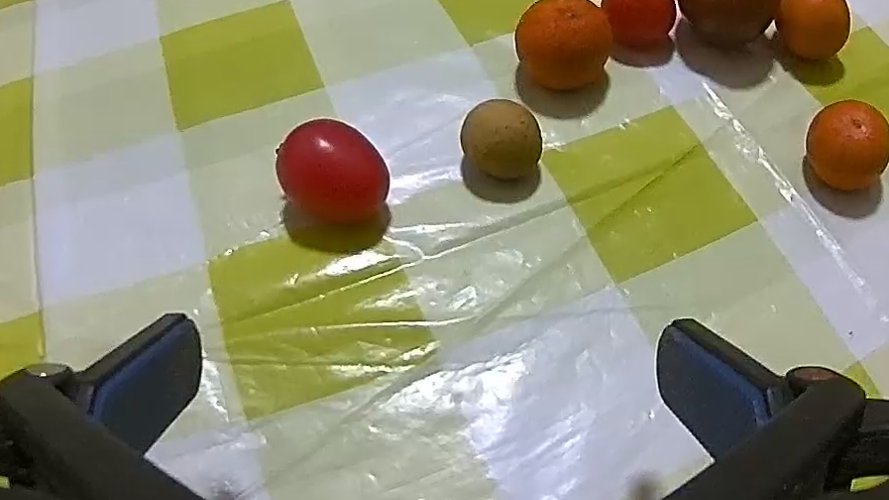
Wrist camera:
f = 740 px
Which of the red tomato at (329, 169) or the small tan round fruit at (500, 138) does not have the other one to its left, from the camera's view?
the red tomato
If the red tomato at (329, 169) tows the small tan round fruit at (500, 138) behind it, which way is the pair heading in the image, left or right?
left
